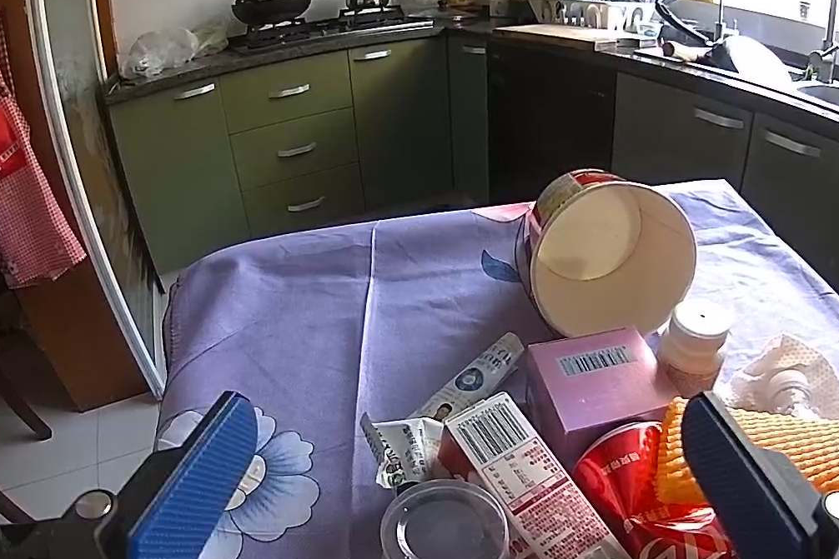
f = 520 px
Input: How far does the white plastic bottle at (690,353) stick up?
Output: 0.082 m
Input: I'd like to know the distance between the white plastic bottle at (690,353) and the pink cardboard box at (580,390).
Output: 0.073 m
